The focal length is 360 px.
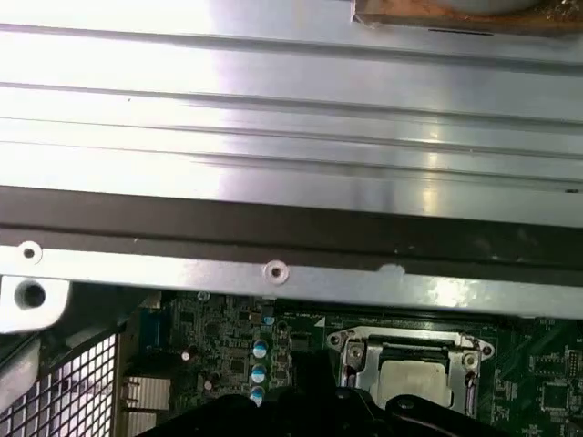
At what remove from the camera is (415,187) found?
25.0cm

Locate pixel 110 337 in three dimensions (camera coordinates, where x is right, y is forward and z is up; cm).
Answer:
(-8.9, 17.9, -5.7)

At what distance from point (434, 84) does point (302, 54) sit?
0.091m

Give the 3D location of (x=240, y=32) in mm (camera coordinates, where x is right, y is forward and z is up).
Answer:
(-33, 242, 128)

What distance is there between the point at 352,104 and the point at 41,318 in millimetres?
219

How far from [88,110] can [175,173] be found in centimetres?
7.4

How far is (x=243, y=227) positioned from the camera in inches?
2.80

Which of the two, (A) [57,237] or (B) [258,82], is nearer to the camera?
(A) [57,237]

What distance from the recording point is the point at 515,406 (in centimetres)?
22.0

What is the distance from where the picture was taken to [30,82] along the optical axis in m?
0.245

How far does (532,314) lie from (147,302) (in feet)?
0.582

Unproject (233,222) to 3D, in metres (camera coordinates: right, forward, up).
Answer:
(-0.011, 0.071, 0.000)

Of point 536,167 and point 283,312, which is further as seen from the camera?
point 536,167

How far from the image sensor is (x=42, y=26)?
0.792 feet

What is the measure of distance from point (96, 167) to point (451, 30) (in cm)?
26.1

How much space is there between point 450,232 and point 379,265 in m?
0.015

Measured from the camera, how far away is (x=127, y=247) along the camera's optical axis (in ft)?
0.237

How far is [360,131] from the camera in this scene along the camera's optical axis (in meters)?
0.250

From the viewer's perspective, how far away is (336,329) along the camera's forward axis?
0.220 metres

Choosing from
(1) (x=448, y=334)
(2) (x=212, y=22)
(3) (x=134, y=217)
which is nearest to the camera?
(3) (x=134, y=217)

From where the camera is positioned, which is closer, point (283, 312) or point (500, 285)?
point (500, 285)

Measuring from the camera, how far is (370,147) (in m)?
0.251

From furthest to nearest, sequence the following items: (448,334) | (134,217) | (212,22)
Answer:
1. (212,22)
2. (448,334)
3. (134,217)
